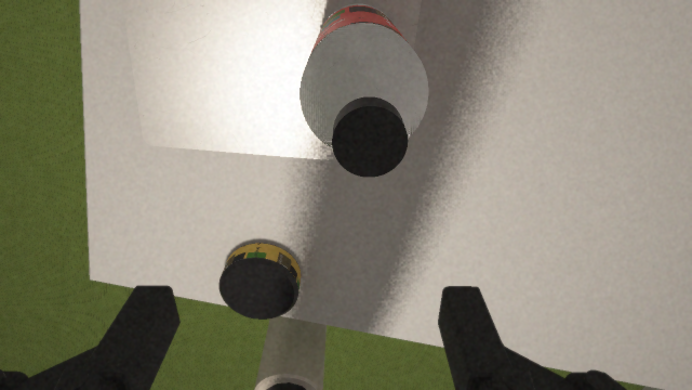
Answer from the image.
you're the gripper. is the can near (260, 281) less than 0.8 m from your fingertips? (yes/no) Yes
